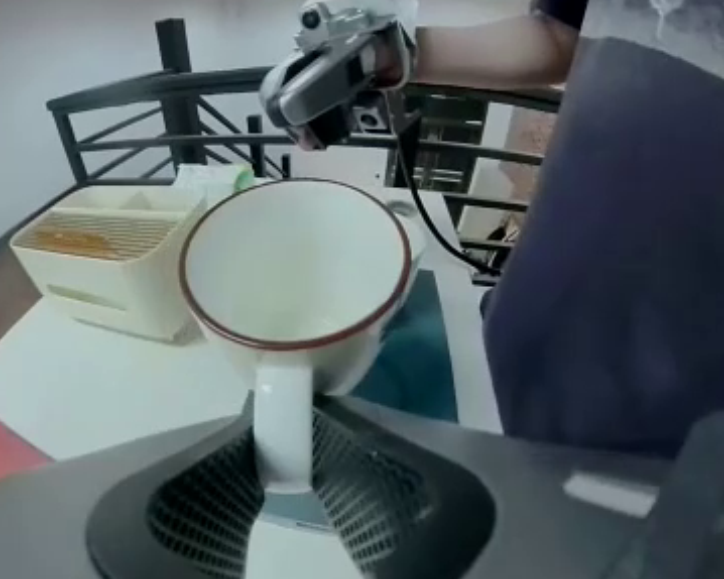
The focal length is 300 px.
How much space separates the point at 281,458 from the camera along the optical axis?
0.089 metres

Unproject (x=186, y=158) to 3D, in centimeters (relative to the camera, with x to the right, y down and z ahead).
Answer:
(-119.7, -92.5, 176.2)

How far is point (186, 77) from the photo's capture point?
28.57 inches

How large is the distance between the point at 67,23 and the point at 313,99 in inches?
126.52

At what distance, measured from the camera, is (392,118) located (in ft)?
0.862

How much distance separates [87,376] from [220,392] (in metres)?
0.157

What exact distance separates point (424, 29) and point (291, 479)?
1.274ft

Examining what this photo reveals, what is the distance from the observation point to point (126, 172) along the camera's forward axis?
2078mm

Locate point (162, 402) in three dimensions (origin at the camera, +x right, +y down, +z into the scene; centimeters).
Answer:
(-18.6, 11.7, 24.8)

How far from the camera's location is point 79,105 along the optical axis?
2.384 feet

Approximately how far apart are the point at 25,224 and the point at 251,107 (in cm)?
336.3

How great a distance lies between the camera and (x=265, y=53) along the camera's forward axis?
3.819m

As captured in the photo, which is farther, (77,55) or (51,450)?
(77,55)

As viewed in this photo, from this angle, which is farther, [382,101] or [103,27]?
[103,27]

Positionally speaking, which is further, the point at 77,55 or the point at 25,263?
the point at 77,55

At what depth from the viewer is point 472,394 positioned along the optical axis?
31.7 cm

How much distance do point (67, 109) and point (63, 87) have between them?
1.667 meters

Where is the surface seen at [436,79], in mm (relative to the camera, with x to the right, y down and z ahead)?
(98, -235, 312)

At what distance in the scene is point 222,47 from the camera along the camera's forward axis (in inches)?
140.42

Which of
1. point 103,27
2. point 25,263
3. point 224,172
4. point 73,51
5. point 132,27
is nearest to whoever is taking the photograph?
point 25,263

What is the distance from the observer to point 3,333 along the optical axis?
2.936 ft

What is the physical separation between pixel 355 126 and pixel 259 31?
5.292m

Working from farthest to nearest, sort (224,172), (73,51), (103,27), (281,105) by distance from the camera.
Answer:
(103,27)
(73,51)
(224,172)
(281,105)
